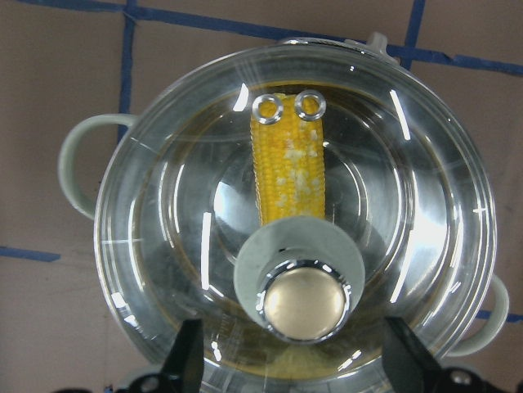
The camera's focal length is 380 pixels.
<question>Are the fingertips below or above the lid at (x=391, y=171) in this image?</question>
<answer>Below</answer>
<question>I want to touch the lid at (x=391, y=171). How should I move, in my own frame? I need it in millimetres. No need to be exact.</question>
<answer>Right: 85 millimeters, up: 62 millimeters, forward: 137 millimeters</answer>
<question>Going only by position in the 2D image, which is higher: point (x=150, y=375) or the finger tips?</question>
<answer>The finger tips</answer>
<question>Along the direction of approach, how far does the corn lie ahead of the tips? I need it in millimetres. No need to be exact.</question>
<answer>Approximately 87 millimeters</answer>
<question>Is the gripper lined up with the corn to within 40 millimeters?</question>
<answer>No</answer>
